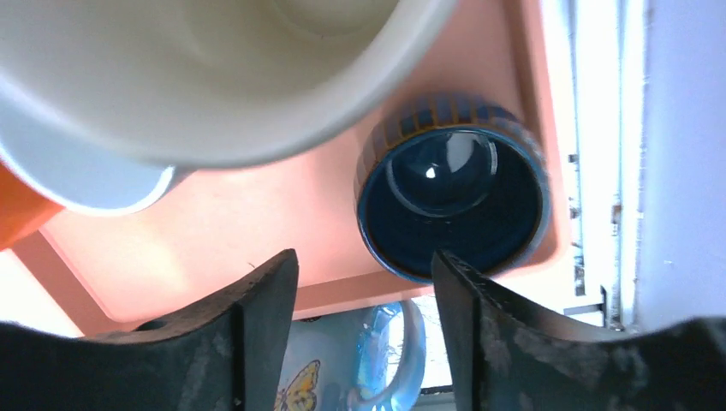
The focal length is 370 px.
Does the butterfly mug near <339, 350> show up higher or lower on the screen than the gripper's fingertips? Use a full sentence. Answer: The butterfly mug near <339, 350> is lower in the image.
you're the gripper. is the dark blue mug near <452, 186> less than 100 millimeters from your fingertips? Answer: Yep
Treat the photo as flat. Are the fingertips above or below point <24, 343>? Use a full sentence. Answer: The fingertips appear above point <24, 343> in the photo.
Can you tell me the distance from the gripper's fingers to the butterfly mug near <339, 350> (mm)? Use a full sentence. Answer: Right now, the butterfly mug near <339, 350> is 105 millimeters from the gripper tips.
